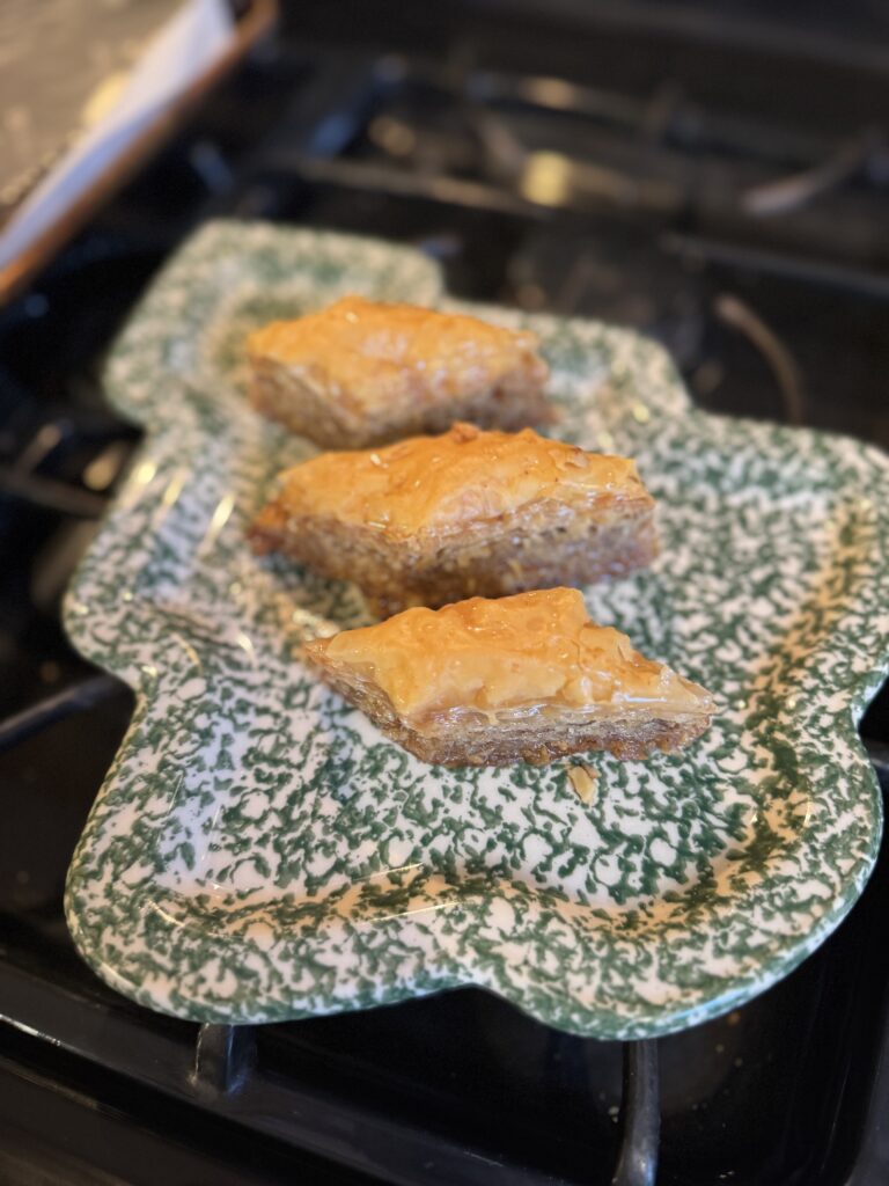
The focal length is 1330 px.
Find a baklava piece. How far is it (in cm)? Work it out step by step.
Position in the image: (508, 685)
Opposite edges: (309, 659), (711, 705)
Size in pixels = sqrt((711 - 309)^2 + (705 - 659)^2) = 405 px
Physical size: about 8.2 cm
Distance from the camera = focal length * physical size / size in pixels = 1330 * 8.2 / 405 = 26.9 cm
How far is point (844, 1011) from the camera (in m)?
0.266
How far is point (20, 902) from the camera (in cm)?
29.2
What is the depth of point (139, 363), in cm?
35.6
